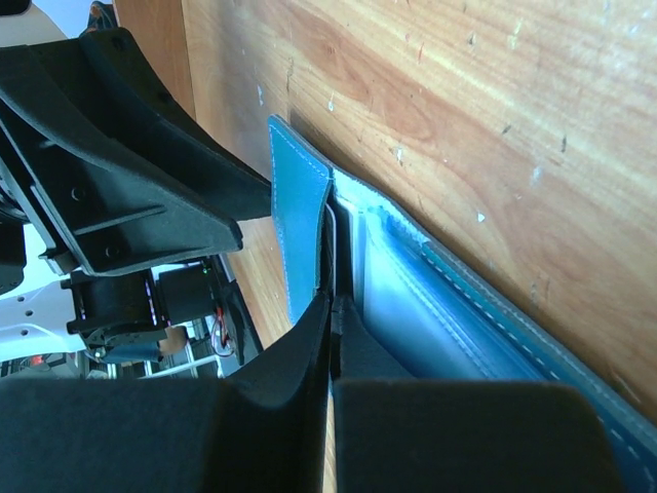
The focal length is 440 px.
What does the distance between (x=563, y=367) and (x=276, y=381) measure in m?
0.046

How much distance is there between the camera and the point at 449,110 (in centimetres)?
8.3

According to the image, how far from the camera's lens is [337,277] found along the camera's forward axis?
13.7cm

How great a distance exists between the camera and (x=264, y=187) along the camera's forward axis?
200 mm

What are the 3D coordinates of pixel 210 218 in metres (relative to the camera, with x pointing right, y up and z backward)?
(-0.048, 0.012, -0.183)

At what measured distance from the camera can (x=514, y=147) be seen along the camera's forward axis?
0.230ft

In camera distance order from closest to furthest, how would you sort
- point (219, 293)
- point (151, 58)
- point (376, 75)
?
point (376, 75), point (151, 58), point (219, 293)

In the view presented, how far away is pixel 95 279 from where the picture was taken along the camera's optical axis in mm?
460

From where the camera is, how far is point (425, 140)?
9.2 centimetres

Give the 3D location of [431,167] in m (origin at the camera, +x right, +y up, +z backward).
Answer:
(0.022, 0.017, -0.093)

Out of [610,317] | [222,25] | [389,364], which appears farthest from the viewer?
[222,25]

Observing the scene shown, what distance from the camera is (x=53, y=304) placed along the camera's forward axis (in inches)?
17.56

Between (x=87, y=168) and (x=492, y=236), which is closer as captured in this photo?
(x=492, y=236)

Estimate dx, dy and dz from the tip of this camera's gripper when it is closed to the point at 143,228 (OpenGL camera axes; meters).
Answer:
(-0.086, 0.027, -0.054)

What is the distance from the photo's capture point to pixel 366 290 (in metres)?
0.120

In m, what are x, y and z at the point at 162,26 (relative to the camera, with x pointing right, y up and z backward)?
(-0.136, 0.182, -0.369)

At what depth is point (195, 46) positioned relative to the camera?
343mm

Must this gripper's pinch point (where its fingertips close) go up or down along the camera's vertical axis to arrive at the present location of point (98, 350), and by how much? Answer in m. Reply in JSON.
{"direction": "down", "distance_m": 0.087}

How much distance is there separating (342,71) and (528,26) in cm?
6.6

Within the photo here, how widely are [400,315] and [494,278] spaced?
3.0cm

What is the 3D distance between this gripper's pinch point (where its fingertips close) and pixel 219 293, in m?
0.367

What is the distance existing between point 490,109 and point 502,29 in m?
0.012

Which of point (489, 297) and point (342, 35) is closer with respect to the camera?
point (489, 297)

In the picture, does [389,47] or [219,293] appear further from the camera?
[219,293]

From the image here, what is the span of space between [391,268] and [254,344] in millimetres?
338

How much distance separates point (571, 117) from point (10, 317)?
1.660 feet

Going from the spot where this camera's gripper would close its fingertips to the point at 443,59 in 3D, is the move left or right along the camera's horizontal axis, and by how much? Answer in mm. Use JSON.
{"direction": "right", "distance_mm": 19}
